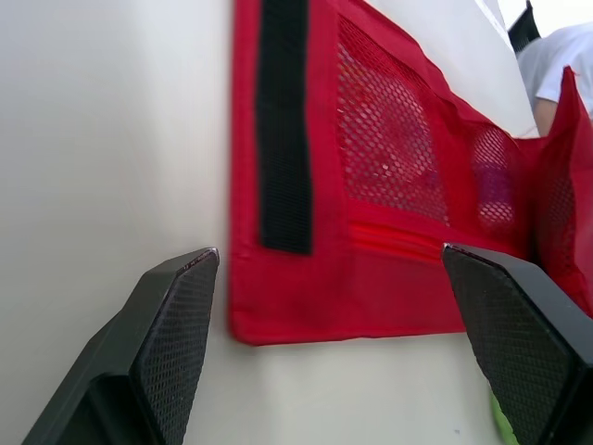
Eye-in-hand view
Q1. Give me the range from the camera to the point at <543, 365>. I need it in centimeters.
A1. 6.2 centimeters

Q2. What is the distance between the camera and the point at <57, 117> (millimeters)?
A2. 84 millimeters

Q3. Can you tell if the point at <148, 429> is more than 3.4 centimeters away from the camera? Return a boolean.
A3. true

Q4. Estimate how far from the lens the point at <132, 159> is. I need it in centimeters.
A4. 9.4 centimeters

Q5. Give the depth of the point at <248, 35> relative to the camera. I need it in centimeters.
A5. 13.2 centimeters

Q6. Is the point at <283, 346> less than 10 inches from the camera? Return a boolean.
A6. true

